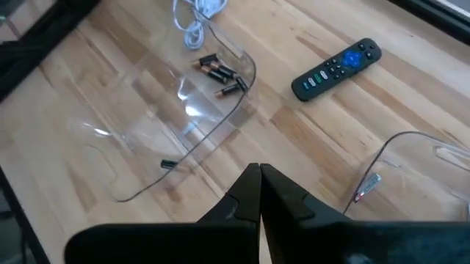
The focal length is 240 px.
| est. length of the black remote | 14.0 centimetres |
